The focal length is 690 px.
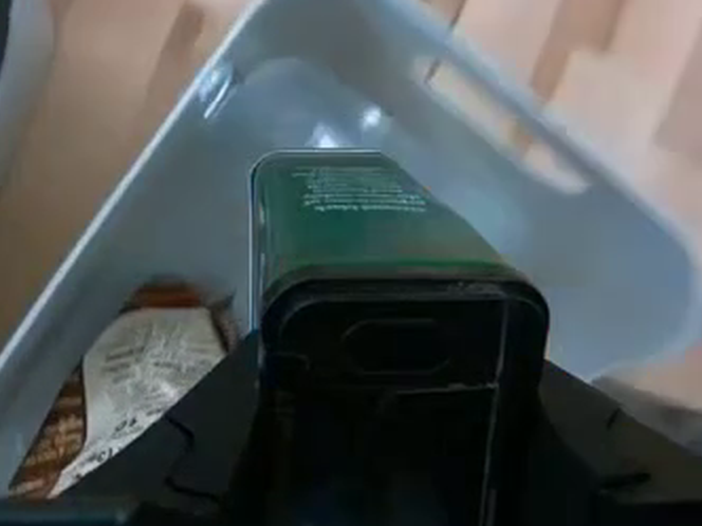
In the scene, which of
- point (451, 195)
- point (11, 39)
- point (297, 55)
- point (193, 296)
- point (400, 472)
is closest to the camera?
point (400, 472)

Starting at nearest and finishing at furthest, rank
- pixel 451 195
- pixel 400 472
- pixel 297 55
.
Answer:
pixel 400 472 → pixel 297 55 → pixel 451 195

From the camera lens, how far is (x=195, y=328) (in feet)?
0.589

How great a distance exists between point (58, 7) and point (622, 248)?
7.21 inches

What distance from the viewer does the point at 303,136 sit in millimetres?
226

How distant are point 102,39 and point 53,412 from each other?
0.116 meters

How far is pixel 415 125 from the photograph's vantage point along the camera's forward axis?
23.1 centimetres

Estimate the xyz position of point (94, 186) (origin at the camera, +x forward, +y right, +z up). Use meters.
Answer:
(0.216, -0.083, 0.025)

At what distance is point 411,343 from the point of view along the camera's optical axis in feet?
0.245

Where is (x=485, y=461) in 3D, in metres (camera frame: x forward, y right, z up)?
(0.082, 0.015, -0.023)

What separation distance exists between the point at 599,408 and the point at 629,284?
0.127 m

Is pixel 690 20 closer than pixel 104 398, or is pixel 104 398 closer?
pixel 104 398

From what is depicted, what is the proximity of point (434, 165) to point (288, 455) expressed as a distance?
6.77 inches

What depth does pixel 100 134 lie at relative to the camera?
213 millimetres

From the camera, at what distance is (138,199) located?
21.6 cm

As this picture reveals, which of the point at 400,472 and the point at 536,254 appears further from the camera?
the point at 536,254

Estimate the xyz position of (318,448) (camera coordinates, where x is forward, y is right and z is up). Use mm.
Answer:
(78, -4, -21)

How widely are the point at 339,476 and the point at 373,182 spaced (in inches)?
2.14

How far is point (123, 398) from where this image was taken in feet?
0.550

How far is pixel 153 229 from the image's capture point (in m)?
0.219

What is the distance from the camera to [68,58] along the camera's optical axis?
8.16 inches

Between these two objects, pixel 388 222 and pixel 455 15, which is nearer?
pixel 388 222
